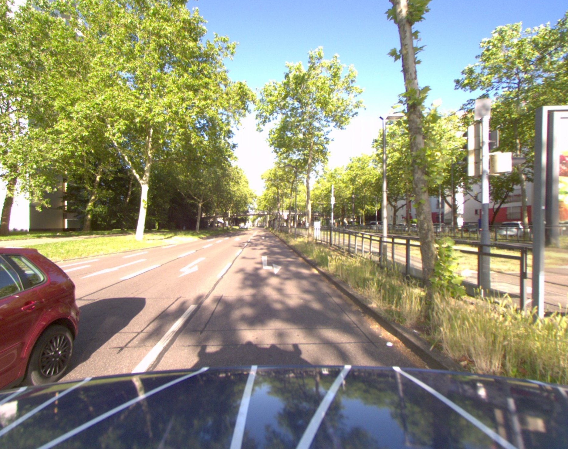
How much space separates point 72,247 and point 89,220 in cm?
1772

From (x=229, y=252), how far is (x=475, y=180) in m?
13.1

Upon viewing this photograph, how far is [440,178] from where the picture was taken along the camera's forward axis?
4.48 m

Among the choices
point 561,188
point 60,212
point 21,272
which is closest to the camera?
point 21,272

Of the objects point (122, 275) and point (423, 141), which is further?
point (122, 275)

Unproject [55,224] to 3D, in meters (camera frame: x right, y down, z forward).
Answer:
(-33.23, 0.00, 36.18)

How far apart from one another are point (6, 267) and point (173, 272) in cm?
769

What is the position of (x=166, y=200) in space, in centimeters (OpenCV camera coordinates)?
(-1989, -389, 4380)

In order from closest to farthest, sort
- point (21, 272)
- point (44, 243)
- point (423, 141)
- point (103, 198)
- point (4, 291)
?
point (4, 291)
point (21, 272)
point (423, 141)
point (44, 243)
point (103, 198)

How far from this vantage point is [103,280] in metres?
8.37

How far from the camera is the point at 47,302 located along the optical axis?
2590 millimetres

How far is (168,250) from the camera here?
60.0 ft

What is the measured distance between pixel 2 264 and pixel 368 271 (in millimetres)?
7418

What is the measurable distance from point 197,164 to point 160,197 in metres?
21.4

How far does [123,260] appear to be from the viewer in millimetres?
13118

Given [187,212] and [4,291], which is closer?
[4,291]

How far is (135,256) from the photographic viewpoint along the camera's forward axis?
15.0 meters

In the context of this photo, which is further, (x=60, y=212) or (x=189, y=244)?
(x=60, y=212)

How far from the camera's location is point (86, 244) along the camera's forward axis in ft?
54.8

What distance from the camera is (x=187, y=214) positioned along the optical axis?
180ft

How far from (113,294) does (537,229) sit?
27.2 feet

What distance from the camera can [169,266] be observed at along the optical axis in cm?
1151

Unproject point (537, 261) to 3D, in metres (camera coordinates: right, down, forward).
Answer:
(2.95, 0.44, 3.65)
